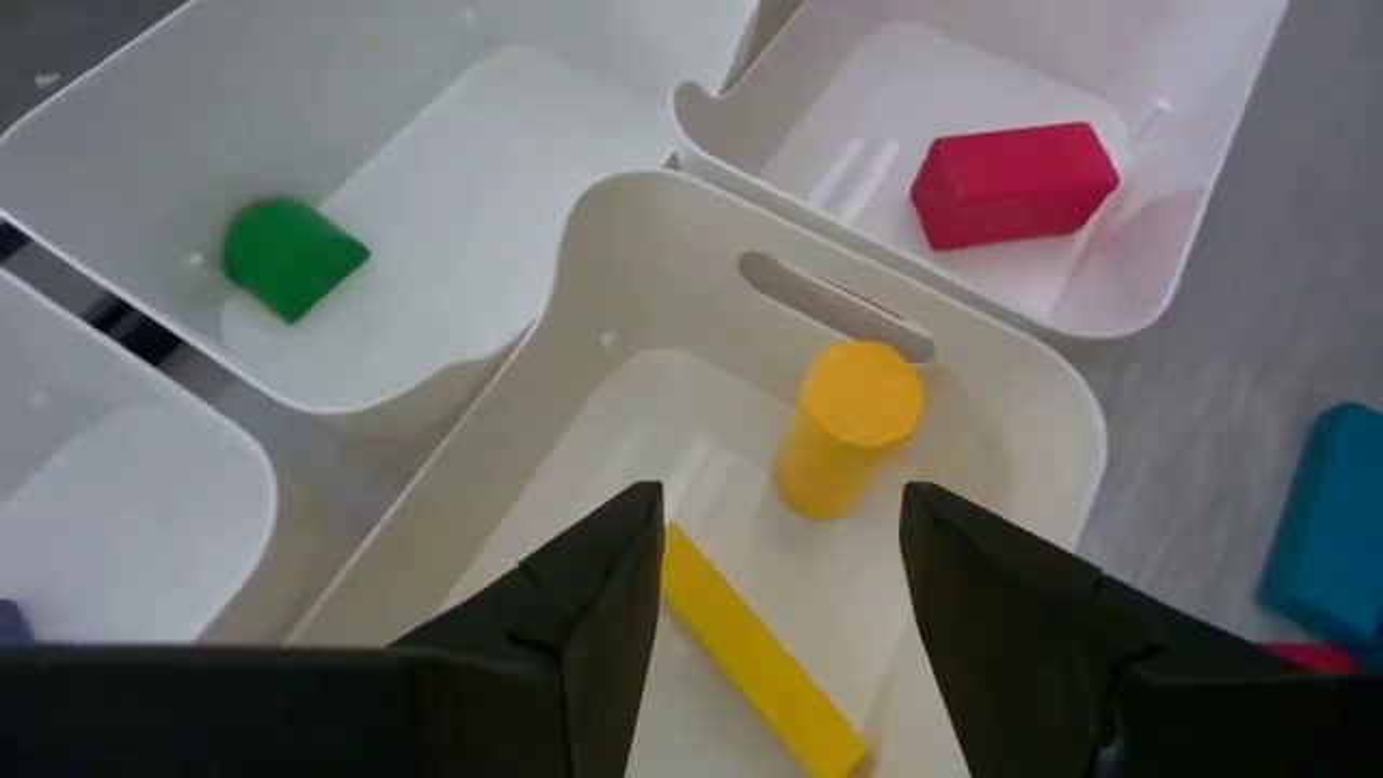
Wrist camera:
Measured in 3D, the distance from the yellow cylinder located at column 850, row 424 to the green block located at column 292, row 256 is 199mm.
In this photo, of the green block located at column 292, row 256 and the white bin, the one closer to the camera is the white bin.
The span of the green block located at column 292, row 256 from edge to edge is 41mm.
Seen from the camera, the long yellow block located at column 744, row 647 lies at a depth of 185mm.
